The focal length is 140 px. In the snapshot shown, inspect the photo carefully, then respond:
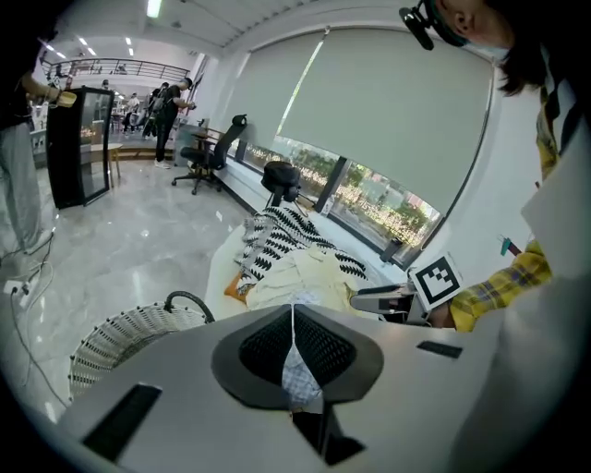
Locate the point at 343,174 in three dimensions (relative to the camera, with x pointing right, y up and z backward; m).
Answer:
(0.464, 0.562, -1.123)

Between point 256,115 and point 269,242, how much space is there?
1910 mm

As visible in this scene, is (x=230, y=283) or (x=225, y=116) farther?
(x=225, y=116)

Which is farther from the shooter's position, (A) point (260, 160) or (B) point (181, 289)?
(A) point (260, 160)

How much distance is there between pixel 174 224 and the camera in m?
0.937

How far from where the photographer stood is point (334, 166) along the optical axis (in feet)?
3.643

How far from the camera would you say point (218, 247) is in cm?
96.9

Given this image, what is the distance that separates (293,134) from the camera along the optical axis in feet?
4.056

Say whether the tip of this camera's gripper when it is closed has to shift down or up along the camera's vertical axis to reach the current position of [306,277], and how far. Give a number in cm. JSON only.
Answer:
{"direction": "down", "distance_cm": 9.2}

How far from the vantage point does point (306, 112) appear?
109.8 cm

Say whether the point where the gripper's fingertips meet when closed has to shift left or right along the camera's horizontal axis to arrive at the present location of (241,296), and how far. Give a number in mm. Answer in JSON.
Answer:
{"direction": "left", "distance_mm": 205}

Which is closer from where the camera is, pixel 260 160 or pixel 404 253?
pixel 404 253

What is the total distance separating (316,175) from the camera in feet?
4.334

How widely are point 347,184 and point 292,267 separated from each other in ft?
3.331

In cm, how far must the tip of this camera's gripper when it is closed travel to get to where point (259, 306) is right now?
39.1

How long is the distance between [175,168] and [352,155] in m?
2.698

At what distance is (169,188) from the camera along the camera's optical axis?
4.320 feet

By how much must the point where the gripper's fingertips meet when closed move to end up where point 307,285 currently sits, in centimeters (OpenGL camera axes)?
(5.1, -11.6, -37.1)

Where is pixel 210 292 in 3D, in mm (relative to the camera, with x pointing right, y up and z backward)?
(-349, -236, -528)

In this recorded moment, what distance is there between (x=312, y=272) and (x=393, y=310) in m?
0.336

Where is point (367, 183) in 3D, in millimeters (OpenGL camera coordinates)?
(647, 465, -1061)

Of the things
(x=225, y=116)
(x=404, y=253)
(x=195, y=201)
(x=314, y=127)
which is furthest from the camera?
(x=225, y=116)

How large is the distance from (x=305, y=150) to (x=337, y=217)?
78.6cm

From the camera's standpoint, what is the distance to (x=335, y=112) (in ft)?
3.081

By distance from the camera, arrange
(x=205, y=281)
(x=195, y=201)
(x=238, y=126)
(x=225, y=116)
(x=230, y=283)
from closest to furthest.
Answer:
(x=230, y=283) → (x=205, y=281) → (x=195, y=201) → (x=238, y=126) → (x=225, y=116)

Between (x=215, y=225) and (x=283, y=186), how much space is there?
0.702m

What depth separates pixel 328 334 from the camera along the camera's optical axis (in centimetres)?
6.8
